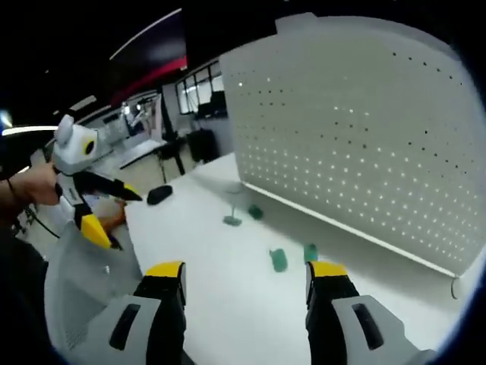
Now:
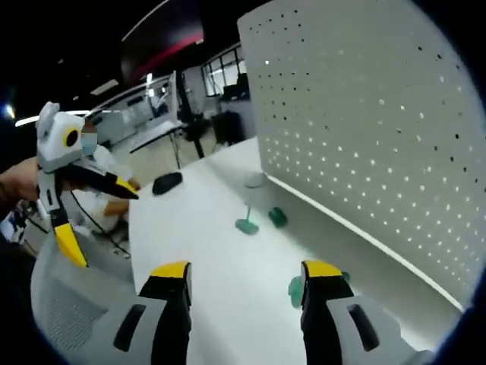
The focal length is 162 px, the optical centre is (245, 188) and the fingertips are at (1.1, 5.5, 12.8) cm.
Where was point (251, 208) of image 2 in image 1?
[234, 208]
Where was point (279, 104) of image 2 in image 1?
[255, 120]
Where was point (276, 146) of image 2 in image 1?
[251, 158]
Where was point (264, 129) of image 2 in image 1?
[240, 144]
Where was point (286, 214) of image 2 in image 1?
[262, 210]
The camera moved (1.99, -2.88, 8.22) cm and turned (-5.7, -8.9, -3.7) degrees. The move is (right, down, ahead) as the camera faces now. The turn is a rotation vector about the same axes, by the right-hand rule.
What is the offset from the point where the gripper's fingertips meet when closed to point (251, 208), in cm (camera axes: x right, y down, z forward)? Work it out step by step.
In image 1: (234, 208)
Lens distortion: small
Without the rotation = (234, 208) rotated by (5.7, 8.9, 3.7) degrees = (258, 192)
Disparity in y = 192 - 208 = -16 px
Pixels from centre = 192 - 188 = 4 px
Depth = (focal length · move down - pixels from centre · move ahead) / disparity = (162 · (-2.88) - 4 · 8.22) / (-16) = (-466.56 - 32.88) / (-16) = -499.44 / (-16) = 31.2 cm
Right of the camera ≈ 1.0 cm
Down from the camera ≈ 4.0 cm
Offset = (right, down, depth) - fingertips = (1.0, 4.0, 31.2) - (1.1, 5.5, 12.8) = (-0.1, -1.5, 18.4) cm
Between the fingers? no
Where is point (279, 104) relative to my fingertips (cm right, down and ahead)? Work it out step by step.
In image 1: (255, 120)
Lens distortion: too large to triangulate
Estimated depth ≈ 24.1 cm
Right of the camera ≈ 5.7 cm
Down from the camera ≈ -14.1 cm
Offset = (right, down, depth) - fingertips = (5.7, -14.1, 24.1) - (1.1, 5.5, 12.8) = (4.6, -19.6, 11.3) cm
Between the fingers? no
